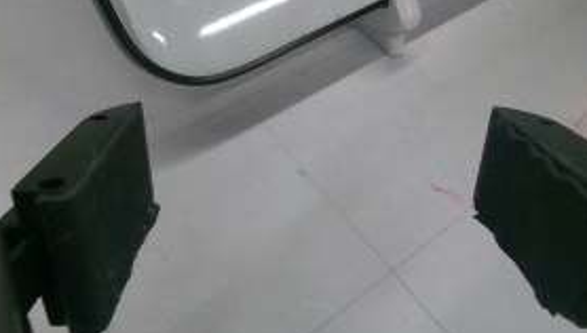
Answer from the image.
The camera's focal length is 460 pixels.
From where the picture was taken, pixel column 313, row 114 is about 19.5 centimeters away.
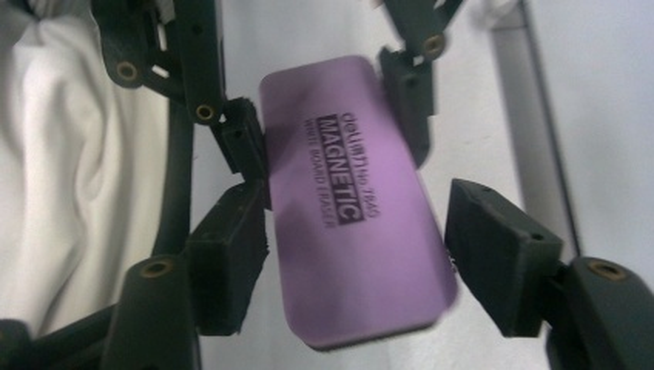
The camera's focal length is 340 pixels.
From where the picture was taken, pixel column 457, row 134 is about 19.5 centimeters away.
